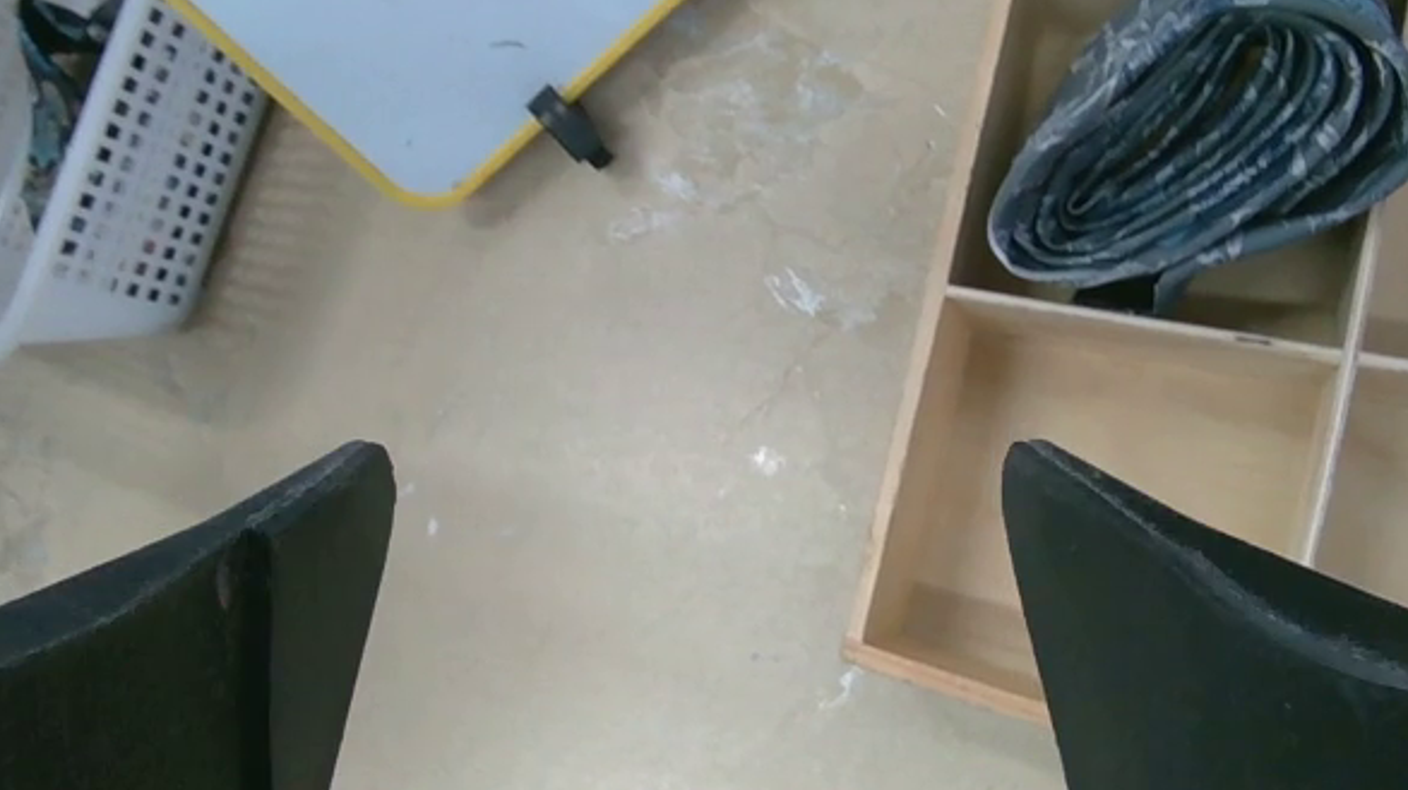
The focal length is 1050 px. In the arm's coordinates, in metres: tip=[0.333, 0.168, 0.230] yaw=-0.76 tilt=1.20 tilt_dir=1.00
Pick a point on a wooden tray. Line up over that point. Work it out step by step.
Wooden tray: at (1298, 395)
Where the gripper would land: (993, 556)
Error right in the image ≈ 0.093 m
Error up in the image ≈ 0.043 m
Image right, in the arm's axes = (cos(yaw), sin(yaw)) = (cos(-0.76), sin(-0.76)) = (0.725, -0.689)
Image up, in the arm's axes = (-sin(yaw), cos(yaw)) = (0.689, 0.725)
Move = error right × image right + error up × image up = 0.093 × (0.725, -0.689) + 0.043 × (0.689, 0.725) = (0.097, -0.033) m
New position = tip + move = (0.333, 0.168) + (0.097, -0.033) = (0.430, 0.135) m
Length of the move = √(0.097² + (-0.033)²) = 0.102 m
Lined up before moving (within 0.02 m)? 0.102 ≥ 0.02, so no
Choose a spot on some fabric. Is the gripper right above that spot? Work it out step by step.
Fabric: at (1236, 130)
Where the gripper would land: (993, 556)
Error right in the image ≈ 0.084 m
Error up in the image ≈ 0.109 m
Image right, in the arm's axes = (cos(yaw), sin(yaw)) = (cos(-0.76), sin(-0.76)) = (0.725, -0.689)
Image up, in the arm's axes = (-sin(yaw), cos(yaw)) = (0.689, 0.725)
Move = error right × image right + error up × image up = 0.084 × (0.725, -0.689) + 0.109 × (0.689, 0.725) = (0.136, 0.021) m
New position = tip + move = (0.333, 0.168) + (0.136, 0.021) = (0.469, 0.189) m
Length of the move = √(0.136² + 0.021²) = 0.138 m
Lined up (within 0.02 m)? 0.138 ≥ 0.02, so no
